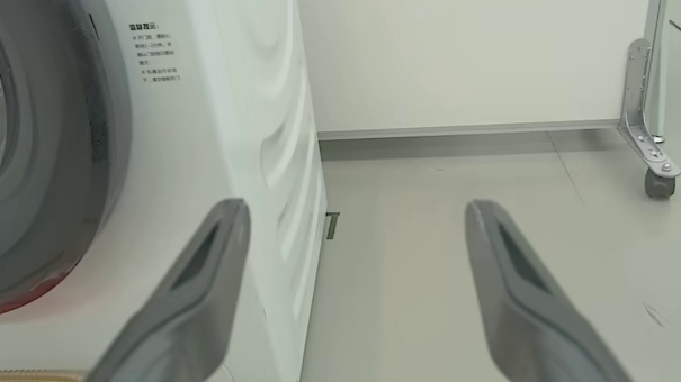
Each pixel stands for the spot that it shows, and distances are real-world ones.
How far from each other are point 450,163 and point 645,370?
563 millimetres

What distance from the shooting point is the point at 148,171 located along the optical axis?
449 millimetres

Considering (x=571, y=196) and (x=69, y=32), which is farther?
(x=571, y=196)

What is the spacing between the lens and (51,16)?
34.7cm

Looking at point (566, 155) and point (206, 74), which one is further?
point (566, 155)

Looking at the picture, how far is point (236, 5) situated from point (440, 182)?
64.5 centimetres

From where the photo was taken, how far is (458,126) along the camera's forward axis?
1061 mm

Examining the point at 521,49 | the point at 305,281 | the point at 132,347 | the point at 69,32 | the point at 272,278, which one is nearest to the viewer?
the point at 132,347

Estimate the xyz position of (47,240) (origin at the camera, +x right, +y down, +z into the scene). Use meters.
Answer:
(-0.233, 0.040, 0.439)

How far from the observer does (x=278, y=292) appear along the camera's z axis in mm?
577

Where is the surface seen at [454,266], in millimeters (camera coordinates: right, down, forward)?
(171, 114, 839)

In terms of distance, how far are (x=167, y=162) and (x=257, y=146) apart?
0.10 m

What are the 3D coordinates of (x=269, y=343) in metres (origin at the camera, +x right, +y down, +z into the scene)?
(-0.071, 0.152, 0.550)

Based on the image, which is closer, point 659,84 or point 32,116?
point 32,116

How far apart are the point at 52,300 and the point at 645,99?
98.4cm

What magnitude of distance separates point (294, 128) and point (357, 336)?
285mm

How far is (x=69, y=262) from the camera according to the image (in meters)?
0.45

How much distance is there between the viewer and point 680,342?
670 mm

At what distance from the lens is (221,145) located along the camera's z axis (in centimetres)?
43.7

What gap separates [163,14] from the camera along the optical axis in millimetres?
383

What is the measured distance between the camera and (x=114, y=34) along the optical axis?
389 millimetres

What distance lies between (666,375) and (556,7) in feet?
1.95

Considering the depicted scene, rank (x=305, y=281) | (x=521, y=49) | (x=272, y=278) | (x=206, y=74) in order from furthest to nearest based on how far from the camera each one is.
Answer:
(x=521, y=49) → (x=305, y=281) → (x=272, y=278) → (x=206, y=74)
